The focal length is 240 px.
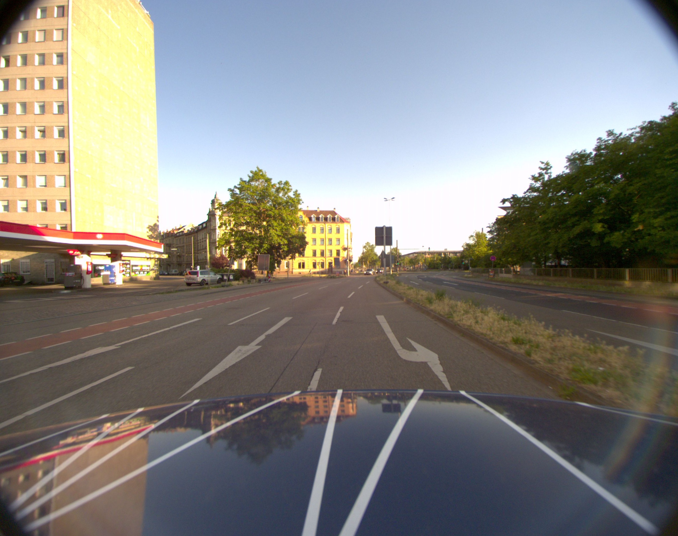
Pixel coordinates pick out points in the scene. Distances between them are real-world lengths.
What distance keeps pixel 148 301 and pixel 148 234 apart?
101 feet

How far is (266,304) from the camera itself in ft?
38.8

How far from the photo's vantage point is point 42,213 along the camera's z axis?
2699 cm

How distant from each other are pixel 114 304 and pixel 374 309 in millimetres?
13946

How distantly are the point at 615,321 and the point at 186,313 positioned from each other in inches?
588

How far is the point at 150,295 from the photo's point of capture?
51.9 ft

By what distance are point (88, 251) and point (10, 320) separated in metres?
13.9

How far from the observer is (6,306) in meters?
11.7

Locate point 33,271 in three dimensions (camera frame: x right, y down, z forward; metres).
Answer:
(-35.00, 0.04, 27.15)

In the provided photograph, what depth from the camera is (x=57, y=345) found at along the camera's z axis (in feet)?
19.5

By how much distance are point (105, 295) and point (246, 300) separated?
37.4ft

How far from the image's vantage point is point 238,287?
23.0 meters

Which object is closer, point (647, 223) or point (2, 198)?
point (647, 223)

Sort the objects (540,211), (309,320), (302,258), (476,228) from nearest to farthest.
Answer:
(309,320), (540,211), (476,228), (302,258)

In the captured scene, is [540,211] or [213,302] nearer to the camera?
[213,302]

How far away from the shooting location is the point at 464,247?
50943mm

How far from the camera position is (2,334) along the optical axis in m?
7.41

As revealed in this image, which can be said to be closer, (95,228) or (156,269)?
(95,228)

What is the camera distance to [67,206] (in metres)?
29.9

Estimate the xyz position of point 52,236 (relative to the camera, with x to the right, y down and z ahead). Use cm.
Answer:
(-1994, -238, 1651)

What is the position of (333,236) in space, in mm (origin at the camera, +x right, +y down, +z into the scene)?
(-2154, -9984, 70336)

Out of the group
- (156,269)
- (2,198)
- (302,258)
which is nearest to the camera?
(2,198)

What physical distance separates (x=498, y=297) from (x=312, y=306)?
380 inches
